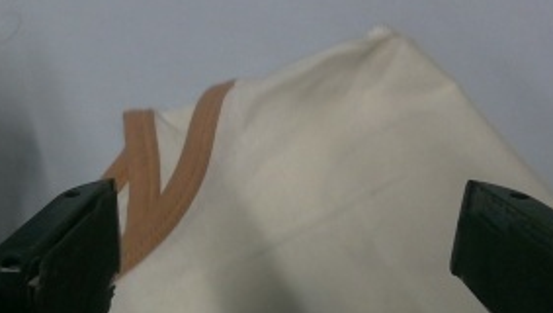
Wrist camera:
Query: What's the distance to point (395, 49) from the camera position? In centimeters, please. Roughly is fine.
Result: Close to 18 centimeters.
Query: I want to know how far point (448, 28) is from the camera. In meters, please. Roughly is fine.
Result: Roughly 0.18 meters.
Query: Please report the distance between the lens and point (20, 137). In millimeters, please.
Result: 173 millimeters or so.
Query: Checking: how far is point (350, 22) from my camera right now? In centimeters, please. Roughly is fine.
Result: 18 centimeters from the camera.
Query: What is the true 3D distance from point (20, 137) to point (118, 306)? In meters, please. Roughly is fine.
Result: My estimate is 0.09 meters.
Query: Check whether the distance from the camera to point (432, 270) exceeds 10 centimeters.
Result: yep
